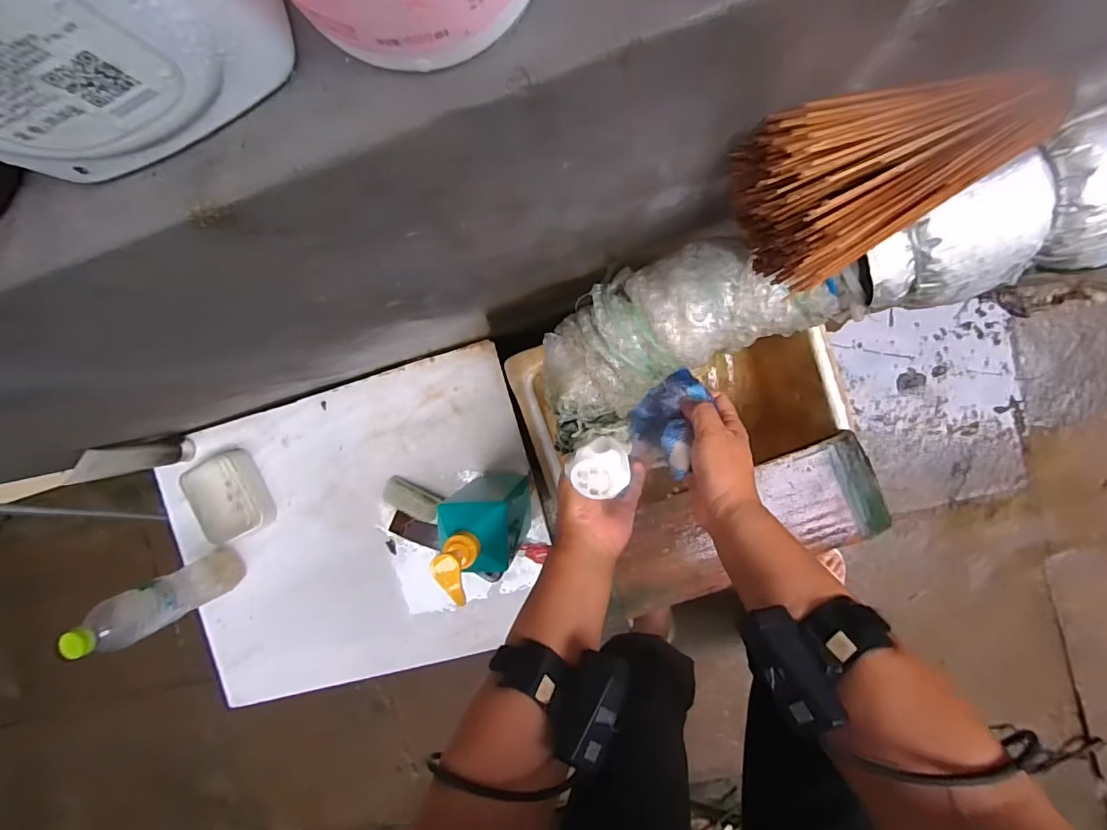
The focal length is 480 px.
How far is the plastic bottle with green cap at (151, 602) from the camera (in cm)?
66.2
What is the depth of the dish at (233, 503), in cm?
73.8
